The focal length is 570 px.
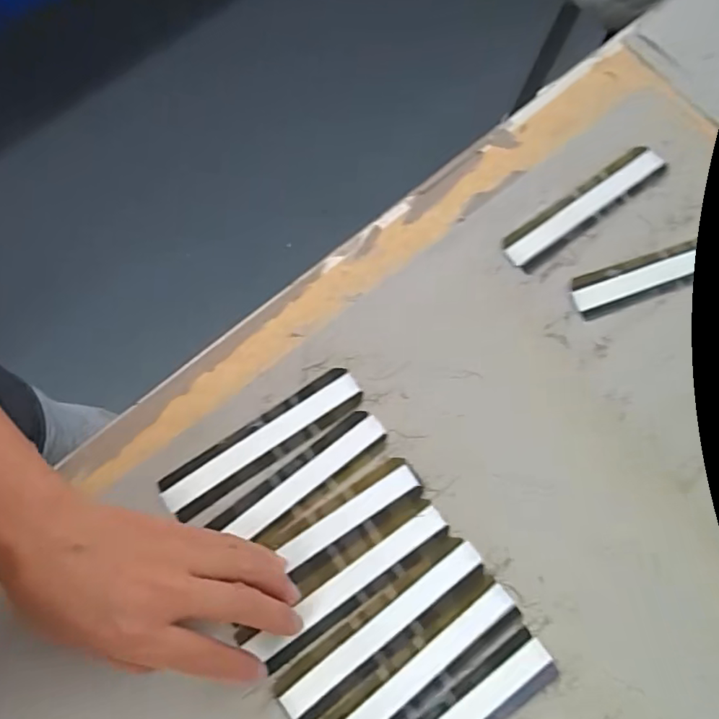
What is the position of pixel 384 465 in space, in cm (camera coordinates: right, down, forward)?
(1.6, 6.8, 36.9)

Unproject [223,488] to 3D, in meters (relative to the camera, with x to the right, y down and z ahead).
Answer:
(-0.087, 0.082, 0.365)

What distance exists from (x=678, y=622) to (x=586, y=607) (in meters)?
0.054

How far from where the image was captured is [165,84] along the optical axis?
66.02 inches

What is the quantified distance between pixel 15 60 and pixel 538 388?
5.586 ft

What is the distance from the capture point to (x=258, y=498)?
0.364 m

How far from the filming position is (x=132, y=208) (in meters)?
1.812

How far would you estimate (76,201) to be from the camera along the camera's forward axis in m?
1.798

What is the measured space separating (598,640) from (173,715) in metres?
0.251

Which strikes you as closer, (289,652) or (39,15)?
(289,652)

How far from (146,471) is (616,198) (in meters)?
0.378

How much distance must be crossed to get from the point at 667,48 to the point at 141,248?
1.699 m

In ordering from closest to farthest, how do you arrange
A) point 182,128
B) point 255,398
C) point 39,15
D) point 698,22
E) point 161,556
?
point 161,556, point 255,398, point 698,22, point 39,15, point 182,128

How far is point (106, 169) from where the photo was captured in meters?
1.802

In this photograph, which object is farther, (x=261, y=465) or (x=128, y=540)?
(x=261, y=465)

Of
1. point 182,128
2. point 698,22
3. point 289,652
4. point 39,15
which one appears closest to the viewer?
point 289,652

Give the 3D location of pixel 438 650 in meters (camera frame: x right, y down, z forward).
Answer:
(0.047, 0.172, 0.339)

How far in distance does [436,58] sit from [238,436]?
5.676 ft

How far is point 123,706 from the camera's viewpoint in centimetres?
32.9

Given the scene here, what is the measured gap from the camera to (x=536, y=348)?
1.285 feet

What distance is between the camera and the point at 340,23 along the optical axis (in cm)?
163.3

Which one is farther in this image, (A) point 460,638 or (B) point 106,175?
(B) point 106,175

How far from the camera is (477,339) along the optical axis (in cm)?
39.4
